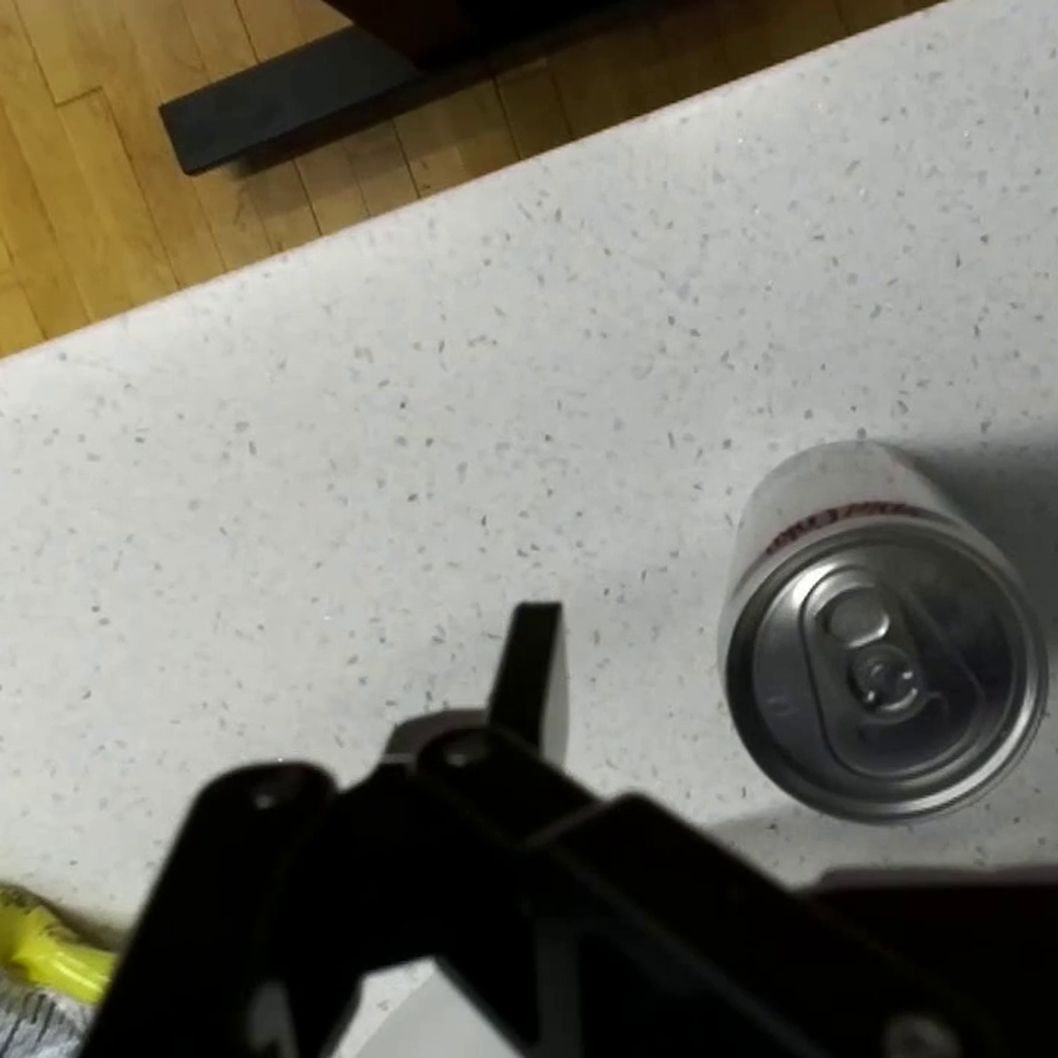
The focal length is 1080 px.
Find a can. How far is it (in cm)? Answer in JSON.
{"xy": [882, 637], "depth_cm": 18.5}
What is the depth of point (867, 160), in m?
0.27
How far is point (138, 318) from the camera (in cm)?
29.3
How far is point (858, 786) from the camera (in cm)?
18.9
